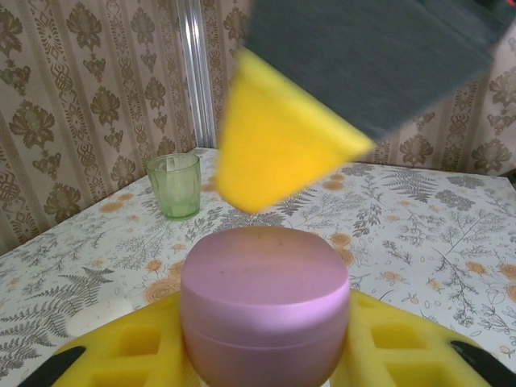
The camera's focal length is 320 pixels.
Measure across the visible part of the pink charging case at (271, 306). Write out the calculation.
Physical size ≈ 3.5 cm
Edges: (181, 306), (349, 306)
Size in pixels = 349 − 181 = 168 px
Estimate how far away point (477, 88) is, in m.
0.598
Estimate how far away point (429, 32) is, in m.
0.065
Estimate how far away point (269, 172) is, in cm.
7.5
